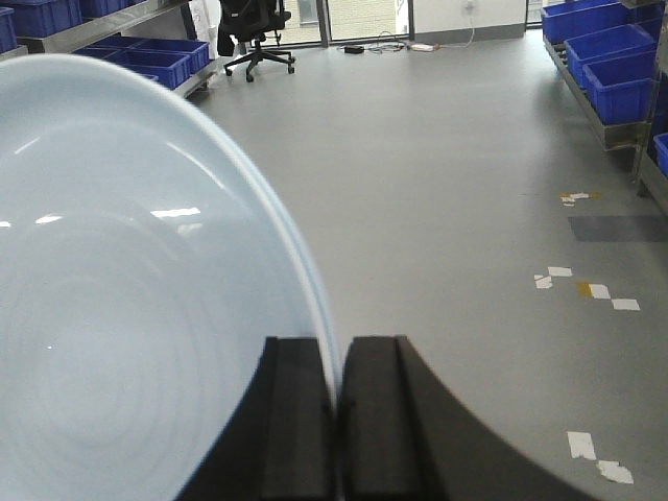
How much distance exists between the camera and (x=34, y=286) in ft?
0.53

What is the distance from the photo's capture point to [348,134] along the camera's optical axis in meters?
2.98

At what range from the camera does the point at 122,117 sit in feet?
0.47

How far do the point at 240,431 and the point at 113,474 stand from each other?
0.09 metres

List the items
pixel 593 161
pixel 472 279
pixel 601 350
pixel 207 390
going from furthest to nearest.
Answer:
1. pixel 593 161
2. pixel 472 279
3. pixel 601 350
4. pixel 207 390

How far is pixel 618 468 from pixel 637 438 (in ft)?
0.32

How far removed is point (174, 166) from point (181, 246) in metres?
0.02

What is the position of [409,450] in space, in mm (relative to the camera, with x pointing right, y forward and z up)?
(12, 81, -34)

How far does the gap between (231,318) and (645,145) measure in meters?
2.19

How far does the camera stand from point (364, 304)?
166.0 cm

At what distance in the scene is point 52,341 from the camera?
0.16 metres

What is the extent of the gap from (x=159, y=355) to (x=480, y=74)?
3.80 m

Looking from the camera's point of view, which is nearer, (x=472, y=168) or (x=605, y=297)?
(x=605, y=297)

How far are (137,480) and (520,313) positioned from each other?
5.019ft

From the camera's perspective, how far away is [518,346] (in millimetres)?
1434

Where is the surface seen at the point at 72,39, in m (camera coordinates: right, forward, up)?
(-1.212, 2.422, 0.900)

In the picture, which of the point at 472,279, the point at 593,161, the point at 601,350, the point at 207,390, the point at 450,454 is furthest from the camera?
the point at 593,161

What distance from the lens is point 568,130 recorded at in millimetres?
2630

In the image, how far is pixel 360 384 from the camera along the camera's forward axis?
9.6cm

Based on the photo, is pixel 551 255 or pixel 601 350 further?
pixel 551 255

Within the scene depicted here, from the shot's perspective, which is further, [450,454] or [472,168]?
[472,168]

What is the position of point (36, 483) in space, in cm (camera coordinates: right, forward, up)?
(-8.9, 15.6, -7.6)

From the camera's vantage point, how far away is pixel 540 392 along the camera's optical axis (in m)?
1.29
